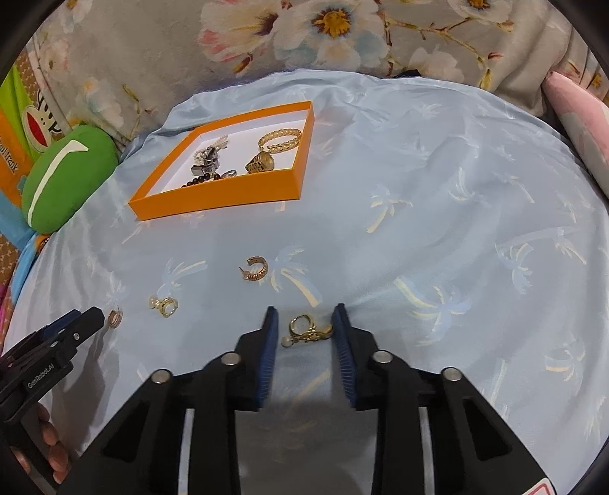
Q1. what is distance of the pearl at pixel <305, 328> to the camera
Use cm. Just the number.
A1. 12.8

Q2. i need the depth for the small gold earring at pixel <115, 318>
Use cm. Just the number.
A2. 15.1

Q3. Where along the depth axis is the orange box at pixel <217, 200>, counting from the camera, in cm? Just the number.
A3. 20.9

Q4. Camera-to-point <201, 168> range, in cm? Just the number.
A4. 26.5

